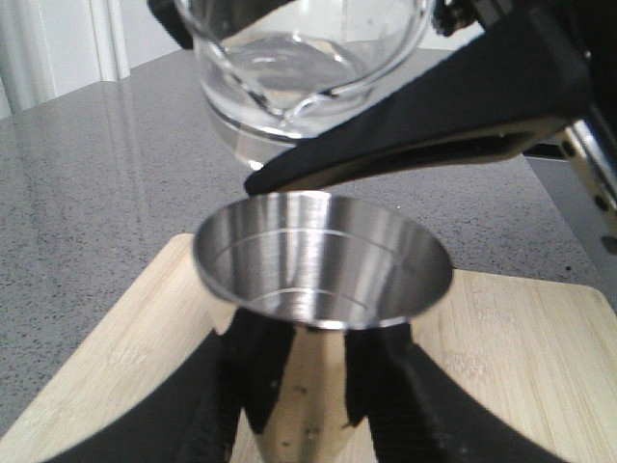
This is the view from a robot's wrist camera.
Before approaching the steel jigger, the arm must first move 0.1 in right and 0.8 in up.
